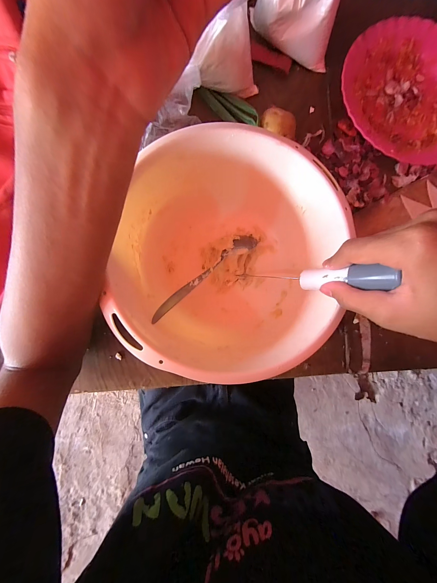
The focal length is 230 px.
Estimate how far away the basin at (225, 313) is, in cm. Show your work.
Edge pixels: (228, 122), (228, 383)
Physical size across the line of sight: about 29.0 cm
Apparent size = 383 - 122 = 261 px
Distance from the camera = focal length * physical size / apparent size = 230 * 29.0 / 261 = 25.6 cm
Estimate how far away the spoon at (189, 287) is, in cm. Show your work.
Edge pixels: (151, 318), (255, 238)
Physical size across the line of sight: about 15.4 cm
Apparent size = sqrt((255 - 151)^2 + (318 - 238)^2) = 131 px
Distance from the camera = focal length * physical size / apparent size = 230 * 15.4 / 131 = 27.0 cm
